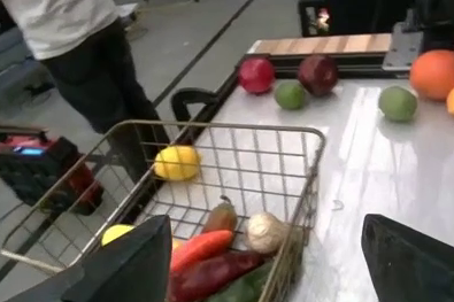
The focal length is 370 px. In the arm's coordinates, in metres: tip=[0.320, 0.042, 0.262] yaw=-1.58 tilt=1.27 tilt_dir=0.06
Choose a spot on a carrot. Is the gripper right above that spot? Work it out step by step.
Carrot: pixel (209, 244)
Where the gripper would land: below the picture
Offset right in the picture ≈ -0.081 m
Offset up in the picture ≈ 0.187 m
Picture right, in the arm's axes = (cos(yaw), sin(yaw)) = (cos(-1.58), sin(-1.58)) = (-0.009, -1.000)
Picture up, in the arm's axes = (-sin(yaw), cos(yaw)) = (1.000, -0.009)
Move = offset right × picture right + offset up × picture up = -0.081 × (-0.009, -1.000) + 0.187 × (1.000, -0.009) = (0.188, 0.079) m
New position = tip + move = (0.320, 0.042) + (0.188, 0.079) = (0.508, 0.121) m
Distance to move = √(0.188² + 0.079²) = 0.204 m
Lined up (within 0.02 m)? 0.204 ≥ 0.02, so no
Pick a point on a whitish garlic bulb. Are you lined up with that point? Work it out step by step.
Whitish garlic bulb: pixel (268, 230)
Where the gripper would land: below the picture
Offset right in the picture ≈ -0.019 m
Offset up in the picture ≈ 0.209 m
Picture right, in the arm's axes = (cos(yaw), sin(yaw)) = (cos(-1.58), sin(-1.58)) = (-0.009, -1.000)
Picture up, in the arm's axes = (-sin(yaw), cos(yaw)) = (1.000, -0.009)
Move = offset right × picture right + offset up × picture up = -0.019 × (-0.009, -1.000) + 0.209 × (1.000, -0.009) = (0.209, 0.017) m
New position = tip + move = (0.320, 0.042) + (0.209, 0.017) = (0.529, 0.059) m
Distance to move = √(0.209² + 0.017²) = 0.210 m
Lined up (within 0.02 m)? 0.210 ≥ 0.02, so no
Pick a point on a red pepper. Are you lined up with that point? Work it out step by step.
Red pepper: pixel (197, 281)
Where the gripper would land: below the picture
Offset right in the picture ≈ -0.089 m
Offset up in the picture ≈ 0.138 m
Picture right, in the arm's axes = (cos(yaw), sin(yaw)) = (cos(-1.58), sin(-1.58)) = (-0.009, -1.000)
Picture up, in the arm's axes = (-sin(yaw), cos(yaw)) = (1.000, -0.009)
Move = offset right × picture right + offset up × picture up = -0.089 × (-0.009, -1.000) + 0.138 × (1.000, -0.009) = (0.139, 0.088) m
New position = tip + move = (0.320, 0.042) + (0.139, 0.088) = (0.459, 0.130) m
Distance to move = √(0.139² + 0.088²) = 0.165 m
Lined up (within 0.02 m)? 0.165 ≥ 0.02, so no
